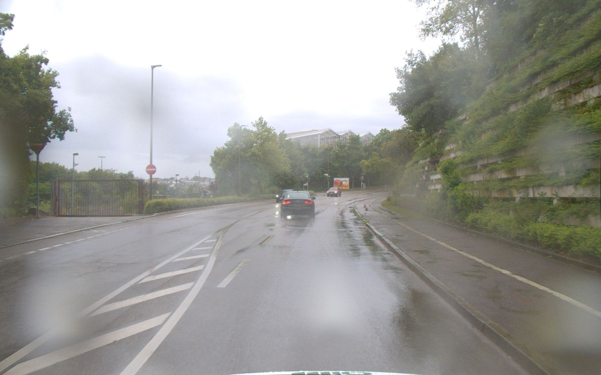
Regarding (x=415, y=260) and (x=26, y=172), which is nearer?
(x=415, y=260)

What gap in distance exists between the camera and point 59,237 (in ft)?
46.5

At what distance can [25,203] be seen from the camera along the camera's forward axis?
20.7m

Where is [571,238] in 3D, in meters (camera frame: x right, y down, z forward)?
(5.06, 0.99, 9.61)

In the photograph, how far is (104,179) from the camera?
30.8m

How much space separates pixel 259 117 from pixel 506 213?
168 feet

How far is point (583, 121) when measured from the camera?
1120cm

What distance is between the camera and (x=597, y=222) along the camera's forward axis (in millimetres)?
10210

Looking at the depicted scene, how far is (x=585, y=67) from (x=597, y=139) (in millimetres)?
2550

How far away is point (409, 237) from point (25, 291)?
392 inches

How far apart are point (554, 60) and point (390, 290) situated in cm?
1040

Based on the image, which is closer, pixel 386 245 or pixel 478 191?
pixel 386 245

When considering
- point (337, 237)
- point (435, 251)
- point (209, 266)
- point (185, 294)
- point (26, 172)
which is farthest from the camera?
point (26, 172)

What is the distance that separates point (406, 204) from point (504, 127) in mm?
19370

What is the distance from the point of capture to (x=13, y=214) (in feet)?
62.5

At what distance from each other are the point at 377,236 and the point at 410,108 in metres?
21.0

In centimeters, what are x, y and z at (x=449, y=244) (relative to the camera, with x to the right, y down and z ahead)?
(350, 140, 1224)

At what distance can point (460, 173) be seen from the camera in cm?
2105

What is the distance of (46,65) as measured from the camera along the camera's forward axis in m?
21.0

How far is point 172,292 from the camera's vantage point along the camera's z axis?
22.6ft

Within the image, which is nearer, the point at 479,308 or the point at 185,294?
the point at 479,308

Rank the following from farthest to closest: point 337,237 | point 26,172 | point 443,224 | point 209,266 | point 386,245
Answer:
point 26,172
point 443,224
point 337,237
point 386,245
point 209,266

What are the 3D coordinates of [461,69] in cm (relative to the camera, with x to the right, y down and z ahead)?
(915, -643, 2954)
